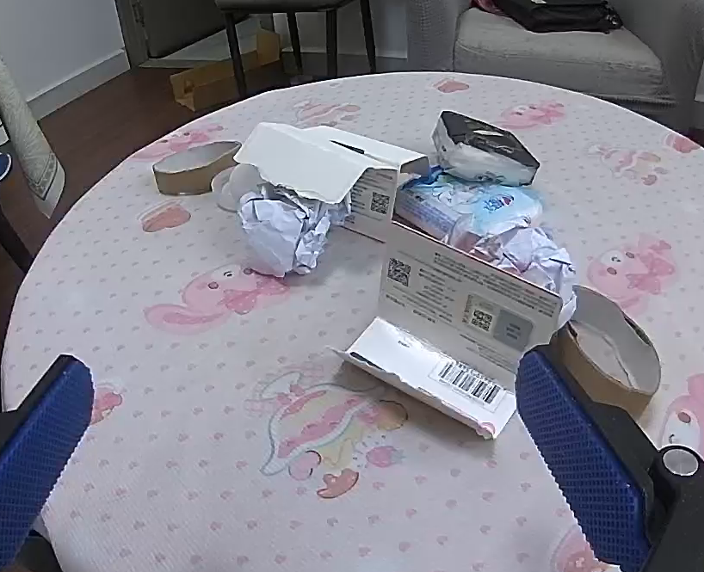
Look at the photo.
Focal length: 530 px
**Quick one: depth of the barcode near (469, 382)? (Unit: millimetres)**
209 mm

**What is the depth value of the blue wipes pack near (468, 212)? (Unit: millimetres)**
266 mm

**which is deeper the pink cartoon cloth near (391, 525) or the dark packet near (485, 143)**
the dark packet

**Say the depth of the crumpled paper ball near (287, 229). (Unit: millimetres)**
253 mm

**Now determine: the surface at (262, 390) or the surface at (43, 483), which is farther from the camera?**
the surface at (262, 390)

